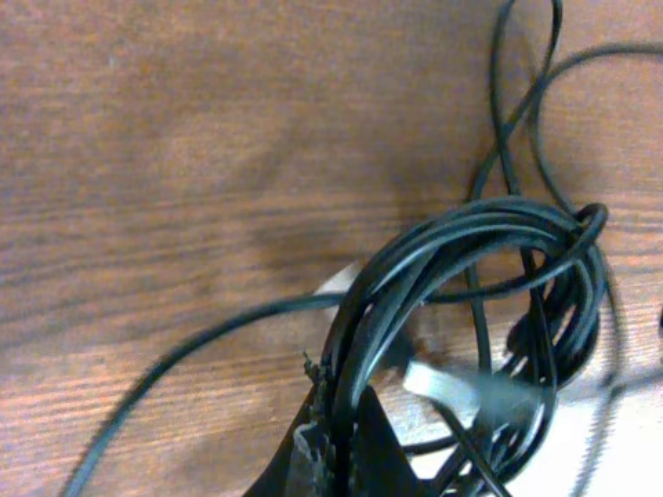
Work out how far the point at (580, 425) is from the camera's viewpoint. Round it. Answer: 18 centimetres
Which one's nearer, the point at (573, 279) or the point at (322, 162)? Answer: the point at (573, 279)
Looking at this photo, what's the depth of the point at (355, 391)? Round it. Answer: 8 centimetres
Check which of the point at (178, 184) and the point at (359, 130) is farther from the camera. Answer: the point at (359, 130)
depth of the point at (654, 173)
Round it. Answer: 21 centimetres
